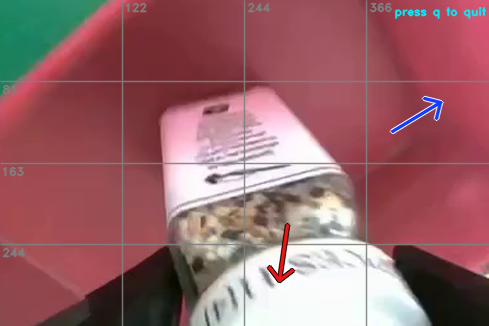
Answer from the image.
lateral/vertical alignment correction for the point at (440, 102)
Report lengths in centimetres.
6.1 cm right and 3.3 cm up, roughly.
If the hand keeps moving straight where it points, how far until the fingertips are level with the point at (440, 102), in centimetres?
That'd be 6.4 cm.
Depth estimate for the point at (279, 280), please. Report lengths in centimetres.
Close to 7.1 cm.
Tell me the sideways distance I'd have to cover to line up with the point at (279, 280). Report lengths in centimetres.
0.6 cm left.
